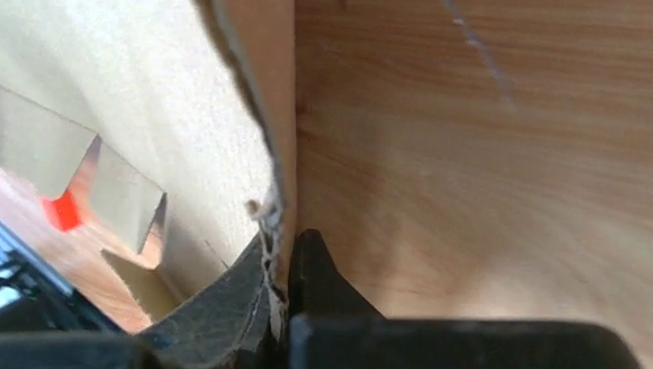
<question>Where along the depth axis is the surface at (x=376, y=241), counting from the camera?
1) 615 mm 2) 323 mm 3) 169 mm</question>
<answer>3</answer>
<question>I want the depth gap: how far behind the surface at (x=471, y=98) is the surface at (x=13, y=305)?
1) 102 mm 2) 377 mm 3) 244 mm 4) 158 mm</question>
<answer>2</answer>
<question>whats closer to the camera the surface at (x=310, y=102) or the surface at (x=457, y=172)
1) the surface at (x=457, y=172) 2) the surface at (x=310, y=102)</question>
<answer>1</answer>
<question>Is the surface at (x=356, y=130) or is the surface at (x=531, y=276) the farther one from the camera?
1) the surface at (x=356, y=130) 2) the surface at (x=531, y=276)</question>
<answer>1</answer>
